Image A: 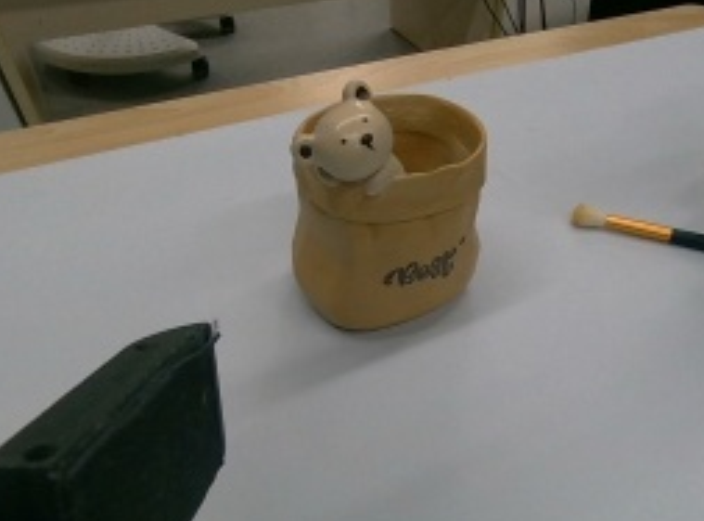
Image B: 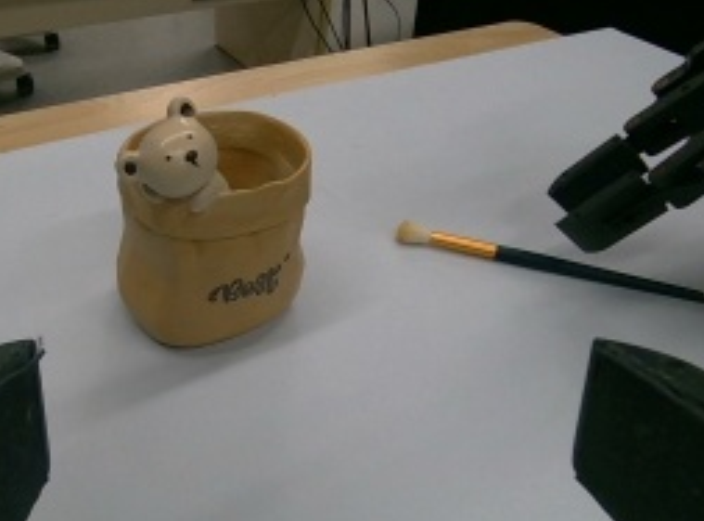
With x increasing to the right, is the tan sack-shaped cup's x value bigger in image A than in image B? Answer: Yes
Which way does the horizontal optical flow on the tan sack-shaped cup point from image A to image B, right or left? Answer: Left
